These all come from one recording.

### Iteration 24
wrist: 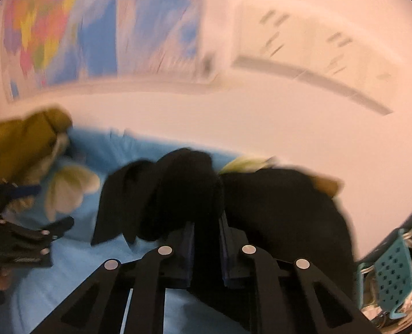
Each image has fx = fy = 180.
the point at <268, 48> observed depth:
178 mm
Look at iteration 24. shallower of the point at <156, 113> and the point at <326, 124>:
the point at <326, 124>

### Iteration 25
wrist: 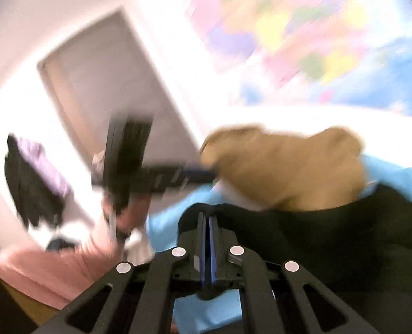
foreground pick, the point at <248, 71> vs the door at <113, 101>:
the point at <248, 71>
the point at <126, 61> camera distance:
1140 mm
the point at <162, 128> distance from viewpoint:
1456 mm
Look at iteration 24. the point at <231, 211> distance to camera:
174 mm
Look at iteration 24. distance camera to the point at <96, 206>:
234 mm

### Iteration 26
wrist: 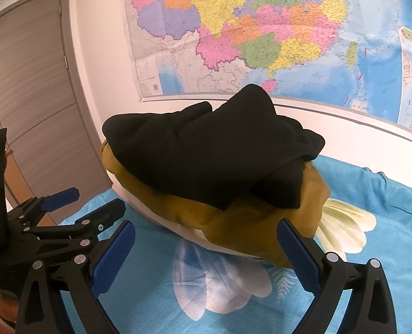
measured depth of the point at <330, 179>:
303 mm
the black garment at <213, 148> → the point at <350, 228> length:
259 mm
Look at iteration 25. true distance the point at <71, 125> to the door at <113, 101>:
408 mm
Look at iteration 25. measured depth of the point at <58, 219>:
1293 mm
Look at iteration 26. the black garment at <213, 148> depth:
197 mm
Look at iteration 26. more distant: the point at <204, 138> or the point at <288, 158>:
the point at <204, 138>
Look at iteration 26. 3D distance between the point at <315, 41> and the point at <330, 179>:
278 mm
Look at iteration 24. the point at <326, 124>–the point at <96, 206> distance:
366 mm
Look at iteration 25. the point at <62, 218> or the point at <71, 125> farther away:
the point at <62, 218>
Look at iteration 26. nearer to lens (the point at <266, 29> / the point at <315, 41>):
the point at <315, 41>
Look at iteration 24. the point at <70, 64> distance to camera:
252 mm
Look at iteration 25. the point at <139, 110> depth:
1326 mm
